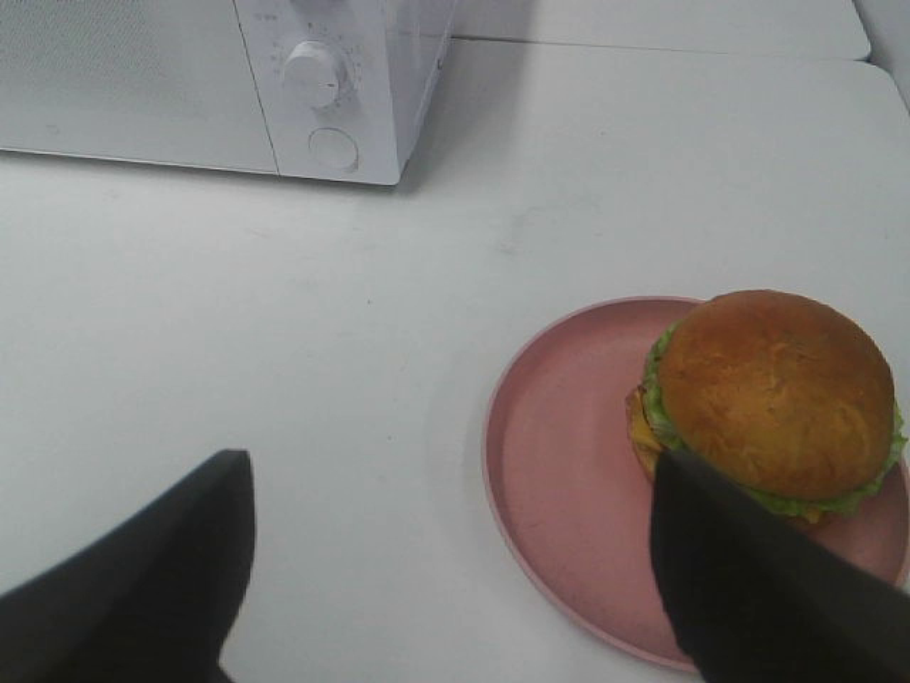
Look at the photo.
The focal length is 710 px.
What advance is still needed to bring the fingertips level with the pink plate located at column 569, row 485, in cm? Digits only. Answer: 21.5
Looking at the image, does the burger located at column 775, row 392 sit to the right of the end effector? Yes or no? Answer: Yes
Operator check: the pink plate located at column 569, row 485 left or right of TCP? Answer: right
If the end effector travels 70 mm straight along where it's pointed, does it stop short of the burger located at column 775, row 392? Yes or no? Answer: Yes
